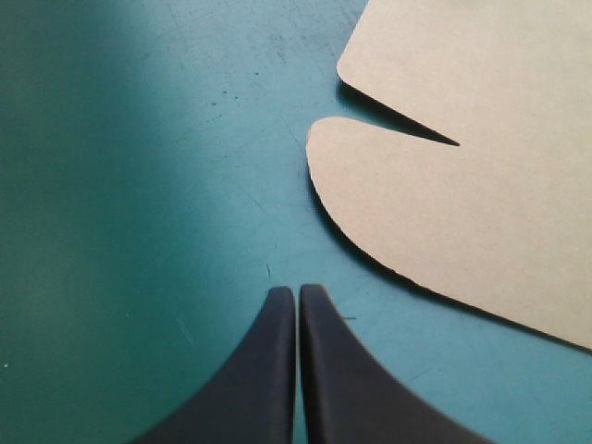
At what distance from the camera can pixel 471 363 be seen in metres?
0.231

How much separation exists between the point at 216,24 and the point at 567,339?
0.313 metres

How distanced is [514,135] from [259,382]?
0.279 metres

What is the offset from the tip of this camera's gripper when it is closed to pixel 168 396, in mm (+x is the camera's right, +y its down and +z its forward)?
(-62, 65, 105)

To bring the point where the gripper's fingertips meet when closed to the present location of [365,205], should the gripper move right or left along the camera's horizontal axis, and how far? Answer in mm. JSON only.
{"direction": "right", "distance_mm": 42}

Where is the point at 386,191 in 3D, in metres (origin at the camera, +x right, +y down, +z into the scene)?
(0.057, -0.005, 0.279)

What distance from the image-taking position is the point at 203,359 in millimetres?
233

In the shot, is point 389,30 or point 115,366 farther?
point 389,30

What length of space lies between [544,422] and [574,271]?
0.271 feet

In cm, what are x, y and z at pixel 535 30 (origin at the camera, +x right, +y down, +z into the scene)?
(18.2, -12.7, 34.8)

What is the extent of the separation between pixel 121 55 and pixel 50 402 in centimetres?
23.7

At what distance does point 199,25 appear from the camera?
0.358 metres

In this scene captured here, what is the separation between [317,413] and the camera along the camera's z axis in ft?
0.228

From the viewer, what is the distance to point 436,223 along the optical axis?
0.268m

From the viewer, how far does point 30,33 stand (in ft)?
1.166

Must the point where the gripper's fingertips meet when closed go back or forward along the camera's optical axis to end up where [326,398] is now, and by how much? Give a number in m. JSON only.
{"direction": "back", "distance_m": 0.051}

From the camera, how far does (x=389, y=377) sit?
0.250 ft

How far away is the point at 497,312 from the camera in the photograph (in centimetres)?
24.2

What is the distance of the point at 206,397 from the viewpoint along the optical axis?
0.070 m

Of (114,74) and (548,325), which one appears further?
(114,74)

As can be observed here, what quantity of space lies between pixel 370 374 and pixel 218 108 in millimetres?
265

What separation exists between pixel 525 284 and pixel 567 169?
0.086 meters

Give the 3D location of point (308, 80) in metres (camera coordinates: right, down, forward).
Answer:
(0.012, -0.086, 0.329)

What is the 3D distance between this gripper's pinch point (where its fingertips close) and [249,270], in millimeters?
139
